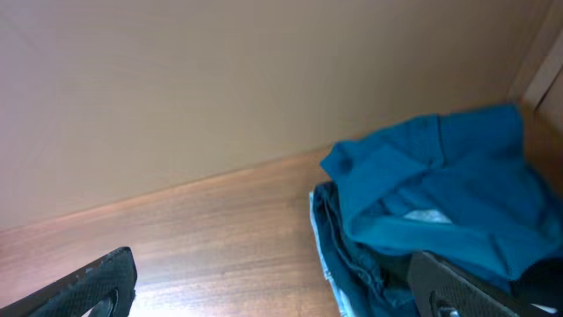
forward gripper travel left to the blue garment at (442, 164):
22 centimeters
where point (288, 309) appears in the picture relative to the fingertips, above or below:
below
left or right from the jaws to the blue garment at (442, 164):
right
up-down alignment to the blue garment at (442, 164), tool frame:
7 centimeters down
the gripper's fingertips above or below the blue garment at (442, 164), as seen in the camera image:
below
